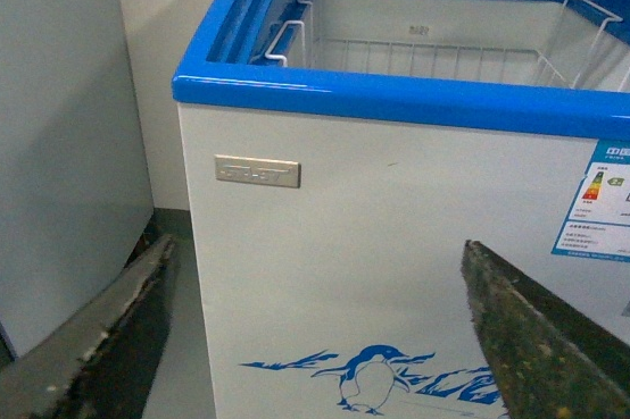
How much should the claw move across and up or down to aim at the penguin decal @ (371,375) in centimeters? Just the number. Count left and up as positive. [-8.7, -35.6]
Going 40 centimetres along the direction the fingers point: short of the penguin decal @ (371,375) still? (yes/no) no
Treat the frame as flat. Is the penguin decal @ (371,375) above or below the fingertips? below
